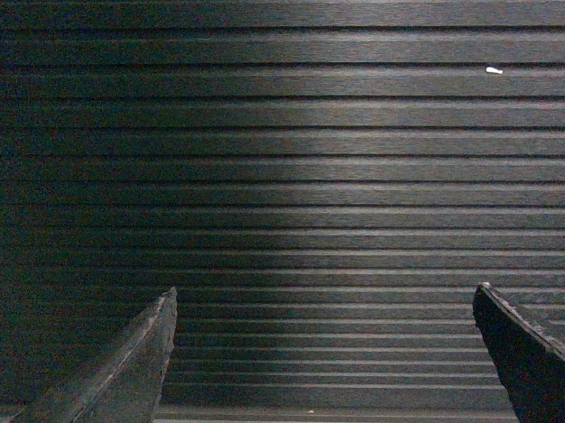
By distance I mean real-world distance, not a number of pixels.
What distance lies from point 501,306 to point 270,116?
21.6 cm

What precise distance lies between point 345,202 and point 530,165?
14.8cm

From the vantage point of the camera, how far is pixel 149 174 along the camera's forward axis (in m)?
0.296

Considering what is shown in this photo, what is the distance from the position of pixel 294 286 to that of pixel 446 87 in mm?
212

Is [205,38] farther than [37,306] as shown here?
No

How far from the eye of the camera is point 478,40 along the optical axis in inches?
9.68

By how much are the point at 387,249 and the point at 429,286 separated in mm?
61

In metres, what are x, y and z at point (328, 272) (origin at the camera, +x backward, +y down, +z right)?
(-0.343, 0.058, 0.043)

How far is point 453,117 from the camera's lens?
270mm

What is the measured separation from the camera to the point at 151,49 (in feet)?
0.840

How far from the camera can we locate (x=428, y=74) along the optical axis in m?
0.259

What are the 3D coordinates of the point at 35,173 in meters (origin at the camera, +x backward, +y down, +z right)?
(-0.298, -0.030, -0.198)

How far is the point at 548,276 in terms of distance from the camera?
1.101 feet

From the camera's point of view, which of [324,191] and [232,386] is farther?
[232,386]

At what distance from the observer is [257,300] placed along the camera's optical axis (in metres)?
0.361

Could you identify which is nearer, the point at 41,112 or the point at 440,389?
the point at 41,112

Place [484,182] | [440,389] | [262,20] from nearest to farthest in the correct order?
[262,20], [484,182], [440,389]

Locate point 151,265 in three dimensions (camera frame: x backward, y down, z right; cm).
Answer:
(-34.0, 5.0, -12.1)

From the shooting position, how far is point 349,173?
11.65 inches

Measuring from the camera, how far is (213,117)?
275 mm

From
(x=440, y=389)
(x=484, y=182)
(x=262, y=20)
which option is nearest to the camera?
(x=262, y=20)

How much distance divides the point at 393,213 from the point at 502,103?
0.373 ft

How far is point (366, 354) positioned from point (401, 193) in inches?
7.72
